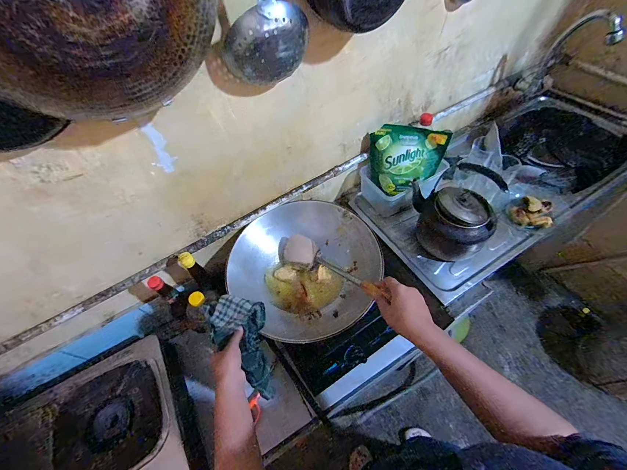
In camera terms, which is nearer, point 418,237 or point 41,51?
point 41,51

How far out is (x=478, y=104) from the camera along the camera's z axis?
1027 millimetres

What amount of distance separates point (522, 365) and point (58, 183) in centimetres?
173.9

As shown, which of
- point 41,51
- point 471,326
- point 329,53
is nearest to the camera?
point 41,51

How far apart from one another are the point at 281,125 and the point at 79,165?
0.387 meters

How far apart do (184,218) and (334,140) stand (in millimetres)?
428

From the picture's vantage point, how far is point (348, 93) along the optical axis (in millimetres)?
692

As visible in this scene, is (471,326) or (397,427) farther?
(471,326)

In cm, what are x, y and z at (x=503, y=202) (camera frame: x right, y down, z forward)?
(55.1, -9.5, 83.6)

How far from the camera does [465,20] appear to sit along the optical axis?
729 mm

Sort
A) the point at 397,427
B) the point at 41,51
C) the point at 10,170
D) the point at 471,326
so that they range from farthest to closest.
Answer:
the point at 471,326, the point at 397,427, the point at 10,170, the point at 41,51

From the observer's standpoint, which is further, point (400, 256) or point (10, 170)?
point (400, 256)

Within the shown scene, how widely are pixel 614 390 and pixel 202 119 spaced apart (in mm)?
1931

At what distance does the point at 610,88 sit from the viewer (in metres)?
1.021

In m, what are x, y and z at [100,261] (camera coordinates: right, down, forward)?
(-0.478, 0.060, 0.649)

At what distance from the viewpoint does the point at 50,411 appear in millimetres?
658

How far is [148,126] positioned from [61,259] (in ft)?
1.138

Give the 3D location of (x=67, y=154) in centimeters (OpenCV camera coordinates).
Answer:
(-40.2, -13.2, 47.2)

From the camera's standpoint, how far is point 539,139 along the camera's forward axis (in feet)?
3.348

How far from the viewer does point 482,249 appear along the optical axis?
78.0 centimetres

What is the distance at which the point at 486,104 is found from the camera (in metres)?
1.059

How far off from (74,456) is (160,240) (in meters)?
0.495

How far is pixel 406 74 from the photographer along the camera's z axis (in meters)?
0.749
